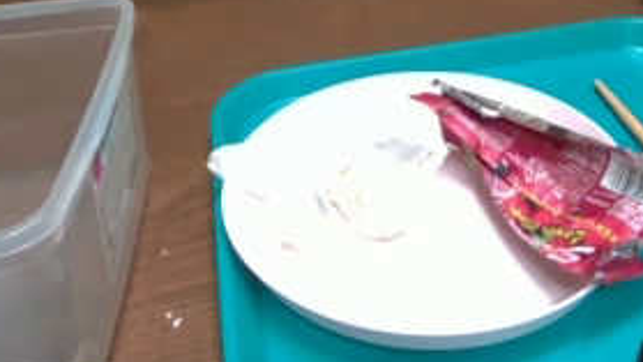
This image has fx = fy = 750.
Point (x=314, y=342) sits 0.314 metres from the camera.
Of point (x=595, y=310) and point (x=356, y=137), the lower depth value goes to point (x=595, y=310).
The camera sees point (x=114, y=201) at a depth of 0.317 metres.
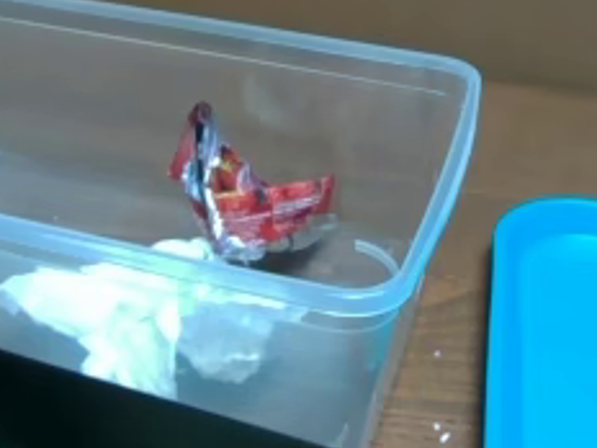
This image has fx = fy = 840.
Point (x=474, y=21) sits 0.592 metres from the camera.
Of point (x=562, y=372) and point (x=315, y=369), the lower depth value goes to point (x=315, y=369).
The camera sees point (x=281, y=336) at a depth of 0.256 metres.
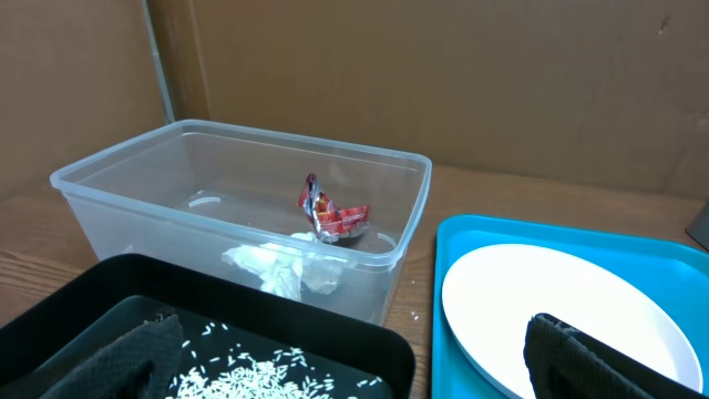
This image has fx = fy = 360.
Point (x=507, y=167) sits 0.587 metres from the camera.
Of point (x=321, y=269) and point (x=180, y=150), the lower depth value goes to point (x=321, y=269).
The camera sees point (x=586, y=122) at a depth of 0.523 metres.
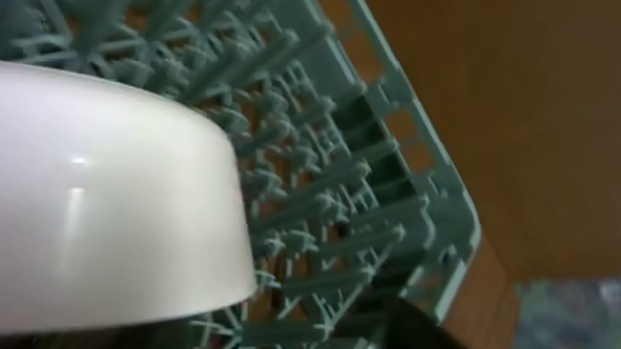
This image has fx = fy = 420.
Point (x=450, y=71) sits 0.550 metres from the camera.
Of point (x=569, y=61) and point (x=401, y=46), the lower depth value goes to point (x=569, y=61).
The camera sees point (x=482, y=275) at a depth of 0.588 metres.
